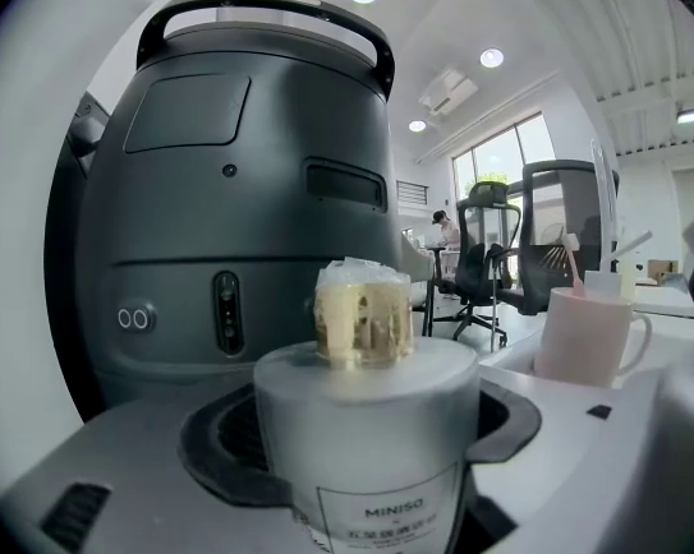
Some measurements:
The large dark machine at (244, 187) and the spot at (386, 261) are 20.1 centimetres apart.
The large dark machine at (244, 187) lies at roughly 18.6 centimetres from the camera.
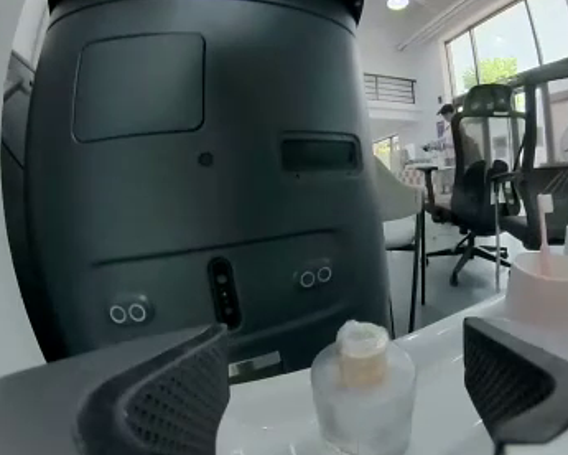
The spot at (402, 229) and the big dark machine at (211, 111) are 81.5 centimetres apart.
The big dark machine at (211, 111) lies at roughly 26.6 centimetres from the camera.
